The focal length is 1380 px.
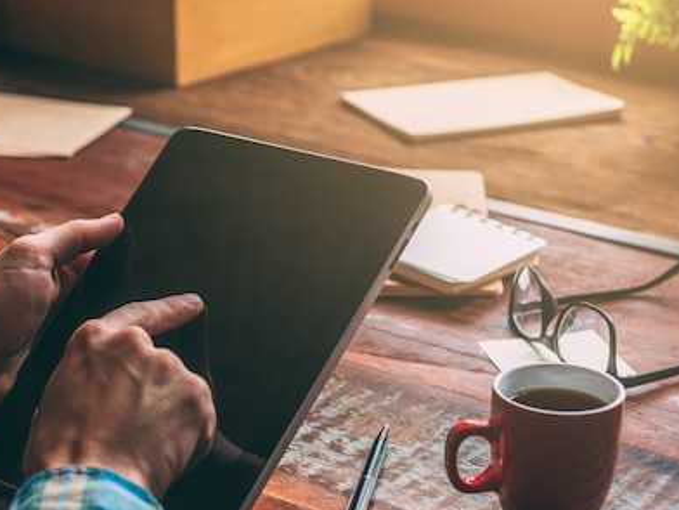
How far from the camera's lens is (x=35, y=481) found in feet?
2.67

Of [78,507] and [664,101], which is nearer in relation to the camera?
[78,507]

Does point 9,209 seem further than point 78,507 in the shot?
Yes

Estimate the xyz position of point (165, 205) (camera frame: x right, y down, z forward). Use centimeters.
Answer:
(-14, -4, 107)

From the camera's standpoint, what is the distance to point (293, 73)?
6.75 ft

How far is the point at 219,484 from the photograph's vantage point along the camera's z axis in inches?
35.2

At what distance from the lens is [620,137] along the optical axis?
1773 millimetres

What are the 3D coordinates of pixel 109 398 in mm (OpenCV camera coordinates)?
(-146, 91, 873)

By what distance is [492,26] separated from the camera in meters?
2.24

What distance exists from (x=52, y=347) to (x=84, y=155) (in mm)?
703

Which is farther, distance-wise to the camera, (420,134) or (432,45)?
(432,45)

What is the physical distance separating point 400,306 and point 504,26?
1059mm

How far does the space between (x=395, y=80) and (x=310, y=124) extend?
247 millimetres

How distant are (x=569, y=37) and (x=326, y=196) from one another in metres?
1.23

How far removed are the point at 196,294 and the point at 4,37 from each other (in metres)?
1.35

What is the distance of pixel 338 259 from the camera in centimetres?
98

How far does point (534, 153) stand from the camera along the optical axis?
5.60 feet

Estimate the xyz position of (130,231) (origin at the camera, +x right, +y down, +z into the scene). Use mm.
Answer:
(-160, -18, 1054)

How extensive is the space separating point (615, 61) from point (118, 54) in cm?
73

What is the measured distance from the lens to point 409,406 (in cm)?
109

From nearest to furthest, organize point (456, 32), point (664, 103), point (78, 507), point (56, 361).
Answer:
point (78, 507)
point (56, 361)
point (664, 103)
point (456, 32)

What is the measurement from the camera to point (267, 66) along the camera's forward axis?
2098 mm

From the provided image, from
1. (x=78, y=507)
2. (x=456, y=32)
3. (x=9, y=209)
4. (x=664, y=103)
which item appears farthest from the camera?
(x=456, y=32)
